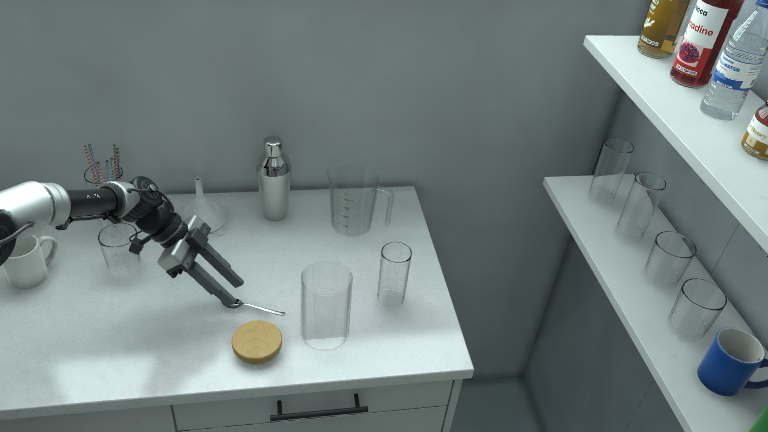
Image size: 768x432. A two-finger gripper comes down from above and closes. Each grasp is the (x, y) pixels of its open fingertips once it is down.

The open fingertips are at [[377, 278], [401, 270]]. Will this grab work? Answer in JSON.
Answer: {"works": false, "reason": "finger_hits_object"}

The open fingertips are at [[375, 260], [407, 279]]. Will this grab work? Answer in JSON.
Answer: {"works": true}

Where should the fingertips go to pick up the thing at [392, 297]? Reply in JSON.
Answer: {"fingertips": [[377, 270], [413, 270]]}

